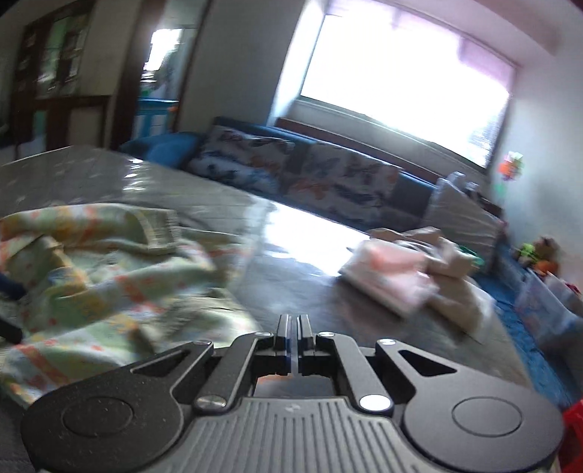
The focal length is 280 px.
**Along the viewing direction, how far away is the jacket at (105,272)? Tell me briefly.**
Roughly 26 cm from the viewpoint.

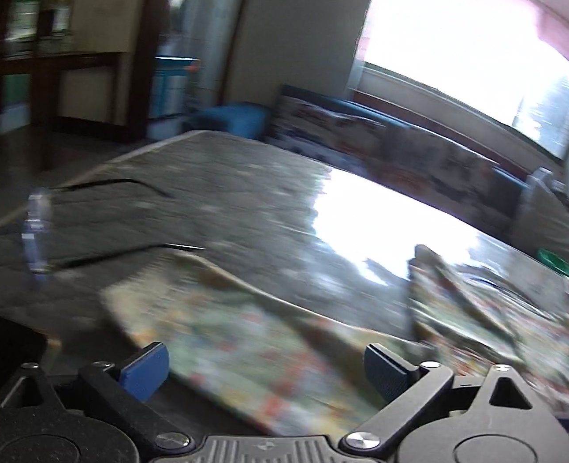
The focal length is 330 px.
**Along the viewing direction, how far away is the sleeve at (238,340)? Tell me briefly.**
Roughly 22 cm from the viewpoint.

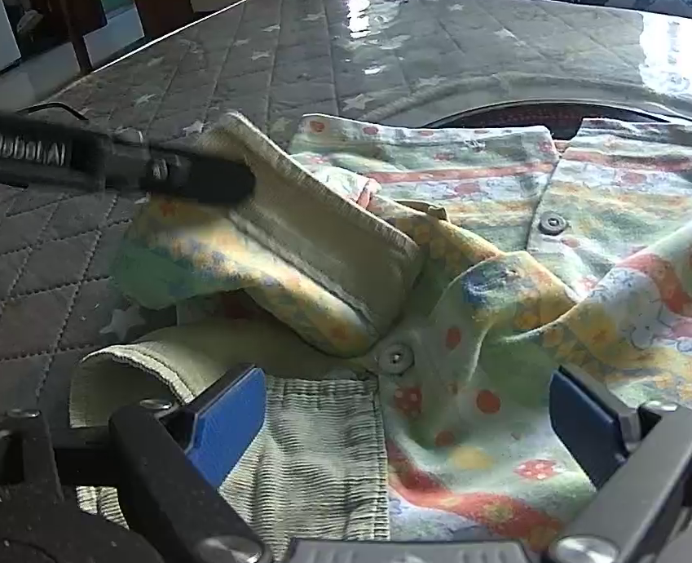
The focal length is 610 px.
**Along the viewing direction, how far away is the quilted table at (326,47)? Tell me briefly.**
Roughly 55 cm from the viewpoint.

